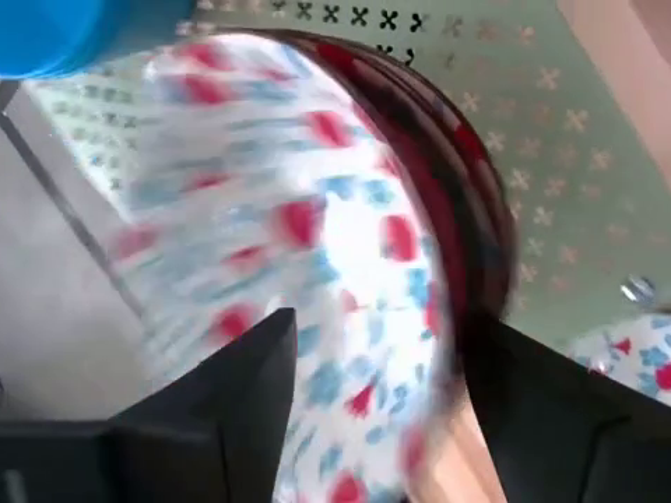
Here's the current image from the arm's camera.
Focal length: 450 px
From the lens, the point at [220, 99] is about 129 mm away.
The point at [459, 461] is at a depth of 372 mm.
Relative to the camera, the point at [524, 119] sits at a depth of 148 mm.
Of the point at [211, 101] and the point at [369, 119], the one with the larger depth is the point at [211, 101].
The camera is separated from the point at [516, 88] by 146 mm.
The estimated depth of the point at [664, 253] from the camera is 143 mm.
